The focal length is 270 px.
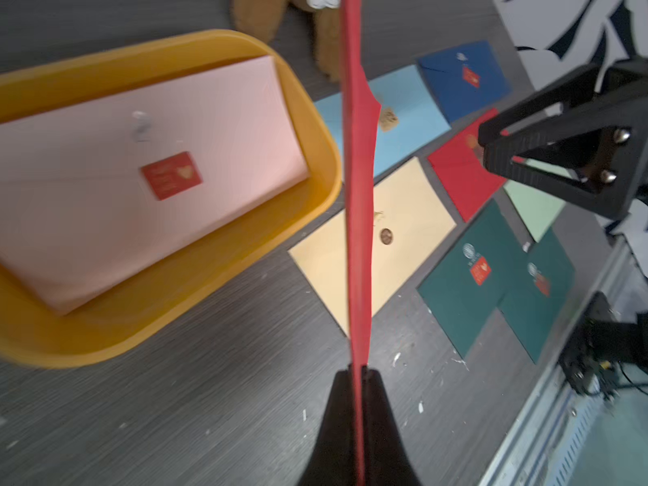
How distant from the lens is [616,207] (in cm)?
13.3

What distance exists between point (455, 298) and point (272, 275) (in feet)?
0.795

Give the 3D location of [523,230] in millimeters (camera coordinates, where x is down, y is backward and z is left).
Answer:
(-20, -430, -339)

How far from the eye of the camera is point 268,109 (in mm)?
244

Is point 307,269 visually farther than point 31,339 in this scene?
Yes

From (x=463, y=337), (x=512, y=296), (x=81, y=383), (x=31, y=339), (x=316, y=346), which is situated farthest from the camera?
(x=512, y=296)

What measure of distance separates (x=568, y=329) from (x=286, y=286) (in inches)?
19.10

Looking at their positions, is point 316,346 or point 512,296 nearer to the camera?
point 316,346

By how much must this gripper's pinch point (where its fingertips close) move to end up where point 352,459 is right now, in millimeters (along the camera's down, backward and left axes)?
(2, 29, 3)

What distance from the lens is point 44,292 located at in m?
0.194

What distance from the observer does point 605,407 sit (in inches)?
16.56

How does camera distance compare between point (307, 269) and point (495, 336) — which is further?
point (495, 336)

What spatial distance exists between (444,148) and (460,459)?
38.2 centimetres

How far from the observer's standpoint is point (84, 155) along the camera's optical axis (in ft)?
0.623

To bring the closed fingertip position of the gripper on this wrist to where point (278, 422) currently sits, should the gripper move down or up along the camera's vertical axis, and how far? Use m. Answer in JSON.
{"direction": "down", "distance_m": 0.102}

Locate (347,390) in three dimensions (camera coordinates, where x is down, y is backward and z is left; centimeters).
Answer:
(4.1, -8.2, -0.7)

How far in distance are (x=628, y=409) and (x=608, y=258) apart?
266 mm

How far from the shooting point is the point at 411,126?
1.239 ft

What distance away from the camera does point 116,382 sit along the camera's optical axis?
221mm

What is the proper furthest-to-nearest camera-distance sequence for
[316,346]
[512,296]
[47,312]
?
[512,296], [316,346], [47,312]

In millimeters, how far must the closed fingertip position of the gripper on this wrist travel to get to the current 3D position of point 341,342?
196

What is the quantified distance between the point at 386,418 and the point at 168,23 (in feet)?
1.202

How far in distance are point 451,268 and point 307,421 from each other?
0.245 meters

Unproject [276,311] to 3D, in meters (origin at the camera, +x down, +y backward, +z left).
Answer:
(0.061, -0.269, 0.044)

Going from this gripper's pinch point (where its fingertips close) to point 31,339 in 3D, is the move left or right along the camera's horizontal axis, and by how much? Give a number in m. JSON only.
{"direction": "left", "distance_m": 0.166}

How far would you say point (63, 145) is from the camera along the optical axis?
0.602ft

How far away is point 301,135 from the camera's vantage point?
261 mm
